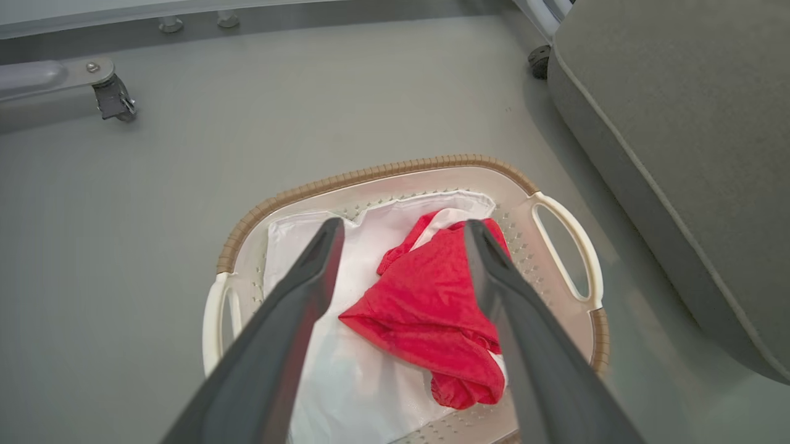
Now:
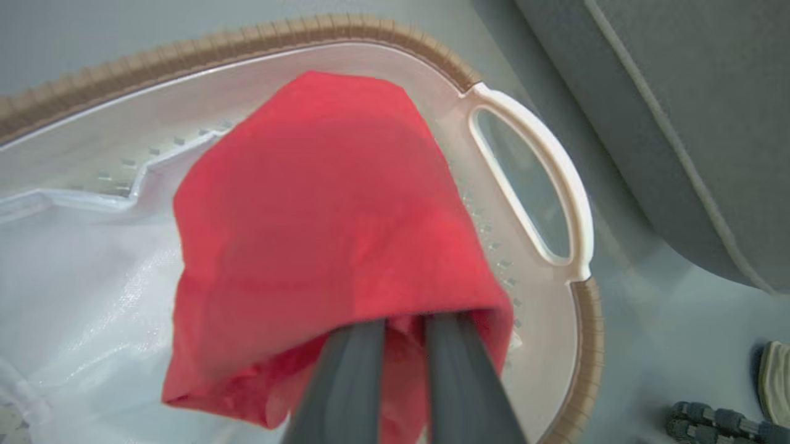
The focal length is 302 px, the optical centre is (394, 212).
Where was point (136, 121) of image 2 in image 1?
[374, 188]
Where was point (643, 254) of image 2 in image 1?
[695, 351]
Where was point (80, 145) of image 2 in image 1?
[351, 195]
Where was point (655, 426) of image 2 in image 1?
out of view
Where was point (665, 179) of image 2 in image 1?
[695, 276]
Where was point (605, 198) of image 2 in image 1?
[656, 294]
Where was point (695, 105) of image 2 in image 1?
[706, 220]
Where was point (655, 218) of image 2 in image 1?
[696, 312]
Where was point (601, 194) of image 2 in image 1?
[652, 289]
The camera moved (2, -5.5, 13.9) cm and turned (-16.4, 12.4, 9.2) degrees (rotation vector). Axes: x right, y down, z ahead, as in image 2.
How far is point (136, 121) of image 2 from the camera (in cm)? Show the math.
Same point in image 1: (374, 188)
Lens distortion: too large to triangulate
Depth ≈ 12.4 cm
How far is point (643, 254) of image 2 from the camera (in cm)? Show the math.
Same point in image 1: (695, 351)
Lens distortion: too large to triangulate
Depth ≈ 39.4 cm
